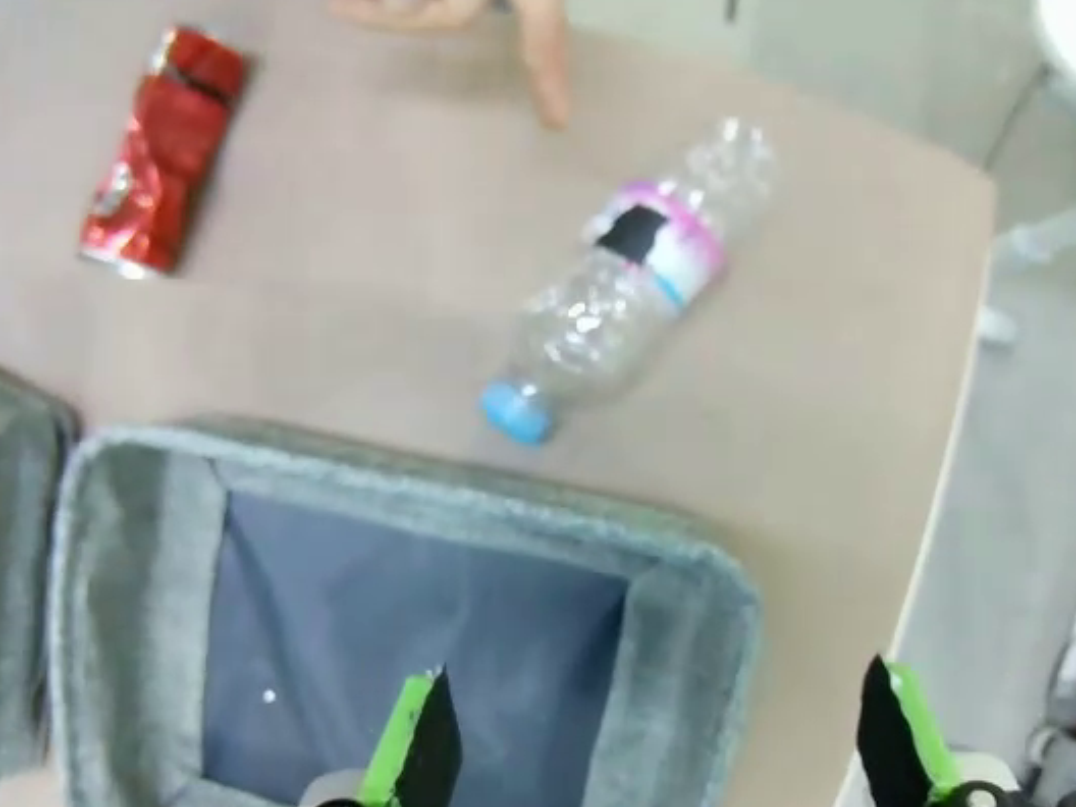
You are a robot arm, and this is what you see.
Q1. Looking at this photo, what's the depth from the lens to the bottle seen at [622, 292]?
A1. 0.301 m

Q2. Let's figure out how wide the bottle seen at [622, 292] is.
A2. 0.051 m

